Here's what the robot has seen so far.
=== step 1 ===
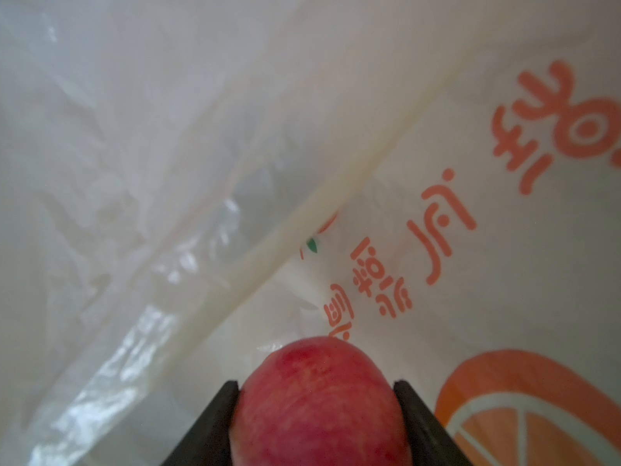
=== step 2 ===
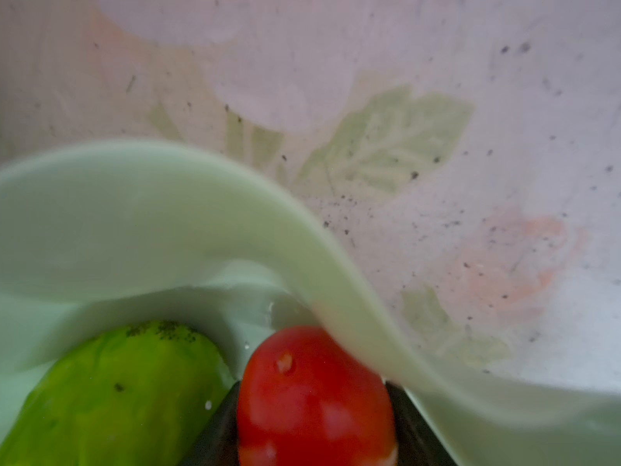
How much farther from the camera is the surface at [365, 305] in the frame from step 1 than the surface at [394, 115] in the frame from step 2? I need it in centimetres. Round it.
6 cm
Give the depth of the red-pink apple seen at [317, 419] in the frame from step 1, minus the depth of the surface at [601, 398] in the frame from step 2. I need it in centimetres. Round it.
-4 cm
